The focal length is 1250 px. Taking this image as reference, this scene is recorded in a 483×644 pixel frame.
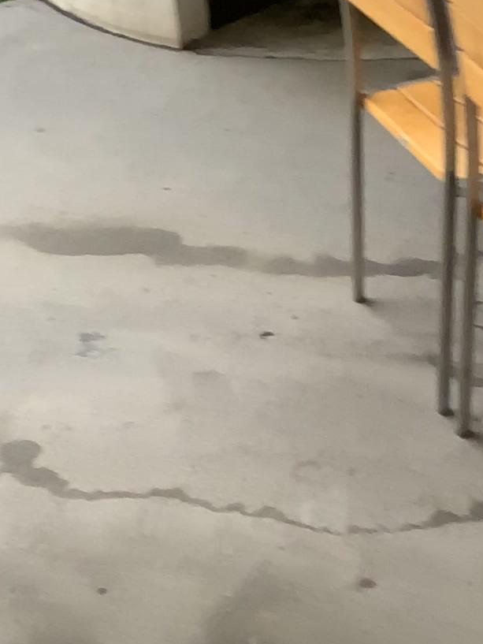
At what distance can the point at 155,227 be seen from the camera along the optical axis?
2.94 meters

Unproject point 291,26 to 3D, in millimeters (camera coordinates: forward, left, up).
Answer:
(4054, -161, 954)

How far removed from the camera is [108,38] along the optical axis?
13.4ft

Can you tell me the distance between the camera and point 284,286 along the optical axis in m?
2.66

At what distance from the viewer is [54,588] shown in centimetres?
193

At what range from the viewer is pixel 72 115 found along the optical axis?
3.53 metres

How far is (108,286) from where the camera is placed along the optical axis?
2.72 meters

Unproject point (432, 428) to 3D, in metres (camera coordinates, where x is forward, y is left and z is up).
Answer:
(2.20, -0.34, -0.19)

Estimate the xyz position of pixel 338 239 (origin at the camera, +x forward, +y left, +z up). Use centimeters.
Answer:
(281, -22, 19)

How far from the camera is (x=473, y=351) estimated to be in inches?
90.9

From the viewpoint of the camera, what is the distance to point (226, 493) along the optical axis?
2.10 m

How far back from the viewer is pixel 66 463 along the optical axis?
2.19m
